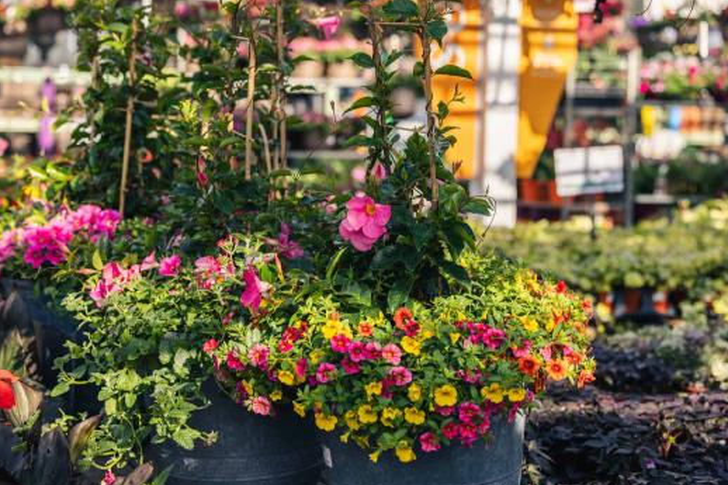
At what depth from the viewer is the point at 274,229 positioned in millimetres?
3466

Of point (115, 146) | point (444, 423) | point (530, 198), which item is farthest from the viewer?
point (530, 198)

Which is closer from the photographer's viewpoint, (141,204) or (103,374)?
(103,374)

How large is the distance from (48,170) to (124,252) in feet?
3.41

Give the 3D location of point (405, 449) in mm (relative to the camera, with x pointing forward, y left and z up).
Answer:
(2681, -94, -468)

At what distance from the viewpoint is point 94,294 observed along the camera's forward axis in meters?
3.21

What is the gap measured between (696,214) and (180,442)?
6.45 metres

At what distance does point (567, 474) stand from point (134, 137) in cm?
199

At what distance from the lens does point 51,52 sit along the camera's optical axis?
464 inches

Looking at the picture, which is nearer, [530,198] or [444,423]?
[444,423]

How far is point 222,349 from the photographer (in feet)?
9.46

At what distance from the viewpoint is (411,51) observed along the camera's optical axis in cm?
310

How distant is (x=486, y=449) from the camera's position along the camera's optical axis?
2831 millimetres

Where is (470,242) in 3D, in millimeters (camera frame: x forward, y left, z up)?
(2880, -258, 0)

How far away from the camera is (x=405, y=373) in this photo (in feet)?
8.77

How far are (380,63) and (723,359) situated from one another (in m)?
2.37

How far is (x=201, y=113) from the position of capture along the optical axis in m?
3.61

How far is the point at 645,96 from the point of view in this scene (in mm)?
9182

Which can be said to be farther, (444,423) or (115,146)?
(115,146)

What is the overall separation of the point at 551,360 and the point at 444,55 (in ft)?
16.0

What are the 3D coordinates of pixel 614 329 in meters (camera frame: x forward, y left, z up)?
(6.16, -1.30, -0.45)

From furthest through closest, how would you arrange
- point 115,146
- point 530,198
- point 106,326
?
1. point 530,198
2. point 115,146
3. point 106,326

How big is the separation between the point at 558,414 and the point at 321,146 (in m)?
6.45
